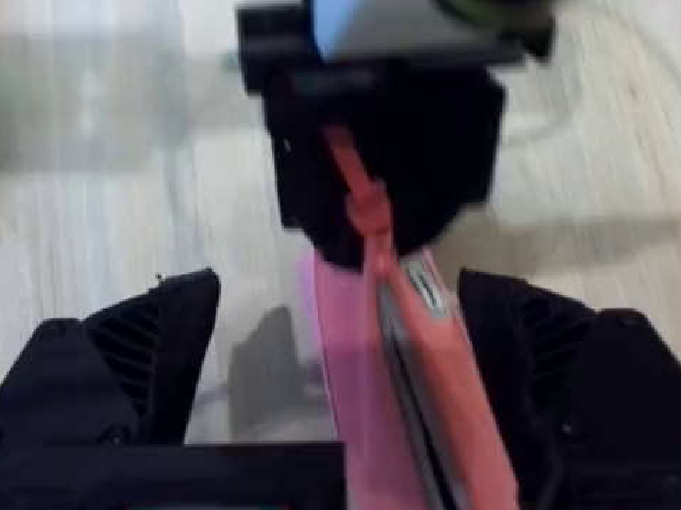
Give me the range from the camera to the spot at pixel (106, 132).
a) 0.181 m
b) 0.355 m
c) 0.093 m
b
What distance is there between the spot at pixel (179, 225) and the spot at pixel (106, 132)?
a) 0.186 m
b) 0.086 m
b
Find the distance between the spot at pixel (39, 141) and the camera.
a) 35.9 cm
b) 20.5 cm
a
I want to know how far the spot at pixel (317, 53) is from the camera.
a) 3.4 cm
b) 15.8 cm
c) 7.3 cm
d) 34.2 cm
b
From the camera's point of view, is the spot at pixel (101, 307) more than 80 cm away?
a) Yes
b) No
b
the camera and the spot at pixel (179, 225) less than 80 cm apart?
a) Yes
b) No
a
